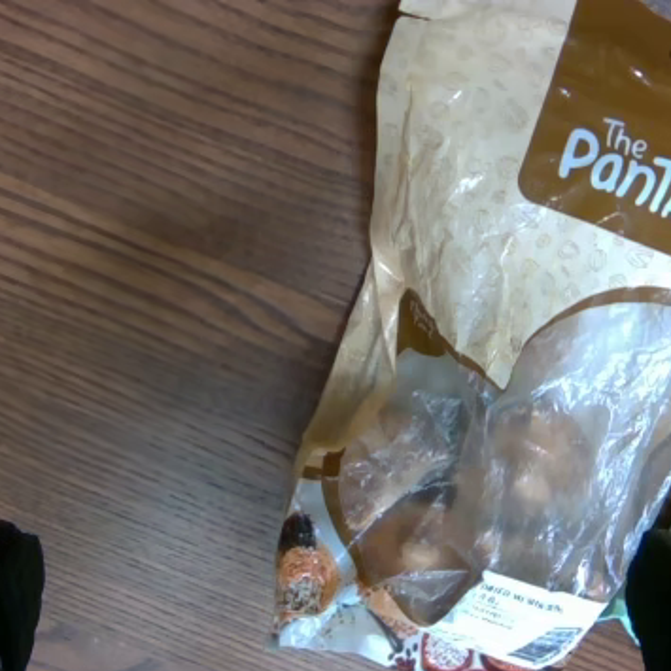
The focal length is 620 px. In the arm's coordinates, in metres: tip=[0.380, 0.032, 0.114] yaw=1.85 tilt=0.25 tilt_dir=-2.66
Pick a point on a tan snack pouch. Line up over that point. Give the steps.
Tan snack pouch: at (567, 380)
Where the gripper would land: (338, 368)
Offset right in the image: about 0.066 m
Offset up in the image: about 0.006 m
Image right, in the arm's axes = (cos(yaw), sin(yaw)) = (cos(1.85), sin(1.85)) = (-0.276, 0.961)
Image up, in the arm's axes = (-sin(yaw), cos(yaw)) = (-0.961, -0.276)
Move = offset right * image right + offset up * image up = 0.066 * (-0.276, 0.961) + 0.006 * (-0.961, -0.276) = (-0.024, 0.062) m
Goal = tip + move = (0.380, 0.032) + (-0.024, 0.062) = (0.356, 0.094) m
Distance to move = sqrt((-0.024)^2 + 0.062^2) = 0.066 m
Lined up before moving (within 0.02 m)? 0.066 >= 0.02, so no
